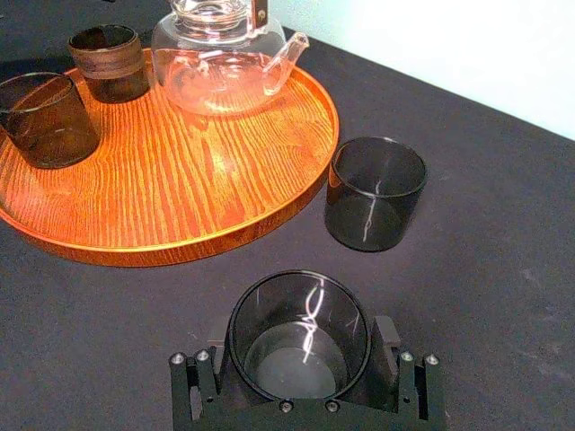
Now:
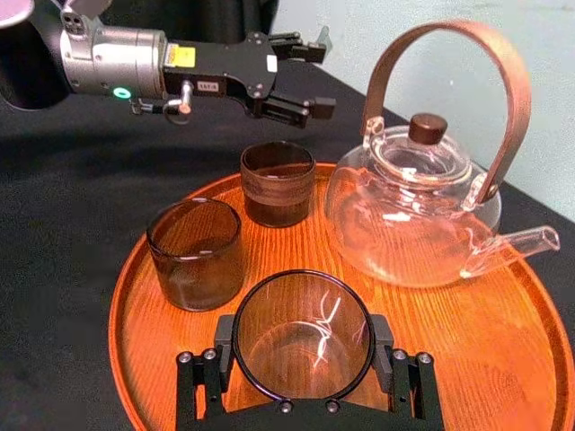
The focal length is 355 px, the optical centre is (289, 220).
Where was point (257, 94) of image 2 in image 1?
out of view
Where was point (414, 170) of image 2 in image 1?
[210, 12]
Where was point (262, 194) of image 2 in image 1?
[97, 69]
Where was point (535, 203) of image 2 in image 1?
[335, 49]
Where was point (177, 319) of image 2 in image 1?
[43, 177]
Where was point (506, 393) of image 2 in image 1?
[300, 156]
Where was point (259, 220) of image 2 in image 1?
[105, 99]
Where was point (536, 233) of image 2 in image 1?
[293, 39]
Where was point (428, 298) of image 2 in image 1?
[249, 119]
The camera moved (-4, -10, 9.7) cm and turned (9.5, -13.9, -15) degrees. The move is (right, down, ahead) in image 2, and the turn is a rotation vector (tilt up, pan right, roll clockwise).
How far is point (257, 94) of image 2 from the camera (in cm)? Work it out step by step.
Same point in image 1: out of view, so can't triangulate
Depth by eye: about 29.1 cm
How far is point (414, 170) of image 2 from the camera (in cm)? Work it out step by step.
Same point in image 1: (210, 12)
Lens distortion: small
Corrected for the turn = (210, 12) rotated by (-9.5, 13.9, 15) degrees = (344, 84)
Shift in y = 84 - 170 = -86 px
Pixels from centre = 84 - 220 = -136 px
Depth = (focal length * move down - pixels from centre * move ahead) / shift = (355 * (-10) - (-136) * 9.7) / (-86) = (-3550 - (-1319.2)) / (-86) = -2230.8 / (-86) = 25.9 cm
